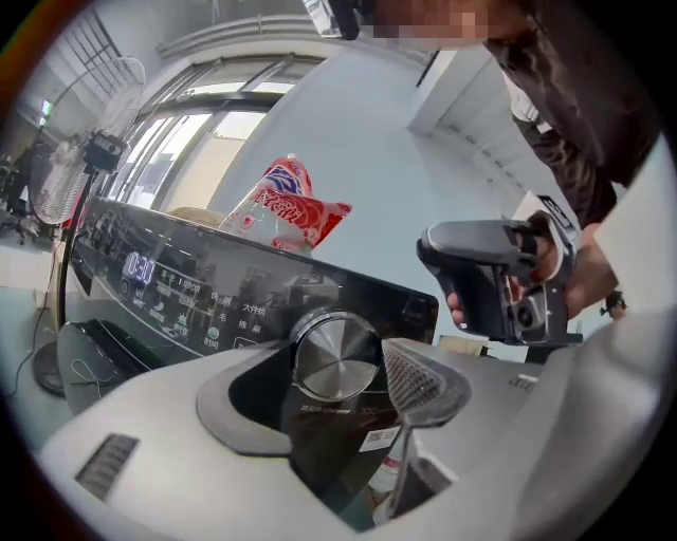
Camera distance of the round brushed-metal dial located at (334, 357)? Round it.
Estimated at 10 cm.
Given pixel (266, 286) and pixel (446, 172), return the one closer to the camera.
The nearer one is pixel (266, 286).
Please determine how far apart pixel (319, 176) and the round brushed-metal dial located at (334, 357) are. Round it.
Roughly 105 cm.
